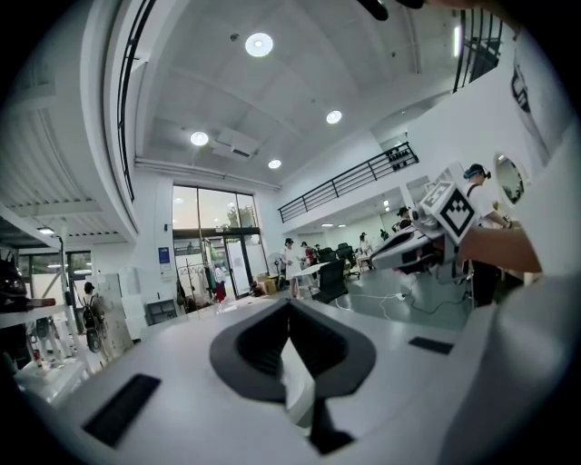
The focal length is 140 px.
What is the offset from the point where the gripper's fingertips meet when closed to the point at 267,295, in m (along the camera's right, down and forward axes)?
(-0.763, 2.106, 4.329)

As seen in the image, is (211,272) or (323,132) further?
(323,132)

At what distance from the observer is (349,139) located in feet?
14.848

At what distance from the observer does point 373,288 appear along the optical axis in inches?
104.37

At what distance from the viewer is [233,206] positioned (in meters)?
5.534

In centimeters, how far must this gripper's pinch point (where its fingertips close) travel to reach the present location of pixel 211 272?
436.8

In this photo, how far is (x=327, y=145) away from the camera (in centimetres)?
513.5

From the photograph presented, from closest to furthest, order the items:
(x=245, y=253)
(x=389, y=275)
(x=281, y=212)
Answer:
(x=389, y=275), (x=245, y=253), (x=281, y=212)

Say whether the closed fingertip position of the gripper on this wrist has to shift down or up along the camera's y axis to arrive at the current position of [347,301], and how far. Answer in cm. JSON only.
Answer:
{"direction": "down", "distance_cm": 131.8}

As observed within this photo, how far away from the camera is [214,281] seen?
3.642 metres

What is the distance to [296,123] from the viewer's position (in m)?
4.238

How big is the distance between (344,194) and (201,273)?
5413mm

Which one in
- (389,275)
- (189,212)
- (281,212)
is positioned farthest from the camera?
(281,212)

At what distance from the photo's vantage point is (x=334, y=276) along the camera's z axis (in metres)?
1.994

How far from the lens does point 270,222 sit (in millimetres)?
6432

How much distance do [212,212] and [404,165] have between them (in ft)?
23.699

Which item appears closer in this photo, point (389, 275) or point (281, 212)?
point (389, 275)

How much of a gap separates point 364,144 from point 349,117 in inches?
45.82

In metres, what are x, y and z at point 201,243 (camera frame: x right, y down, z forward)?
(-2.918, 0.364, 4.081)

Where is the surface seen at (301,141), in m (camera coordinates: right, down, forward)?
(0.516, -3.795, 5.046)

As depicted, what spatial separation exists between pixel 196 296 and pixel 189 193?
346.2 centimetres

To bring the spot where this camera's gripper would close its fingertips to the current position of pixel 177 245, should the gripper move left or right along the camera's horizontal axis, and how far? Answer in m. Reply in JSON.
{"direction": "left", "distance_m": 3.402}

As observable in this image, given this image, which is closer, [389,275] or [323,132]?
[389,275]

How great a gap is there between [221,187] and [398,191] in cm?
658.2

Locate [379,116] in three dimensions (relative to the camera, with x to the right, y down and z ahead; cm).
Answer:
(331.2, -430.3, 361.7)

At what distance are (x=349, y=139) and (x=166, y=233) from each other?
7.074 meters

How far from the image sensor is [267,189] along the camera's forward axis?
6904mm
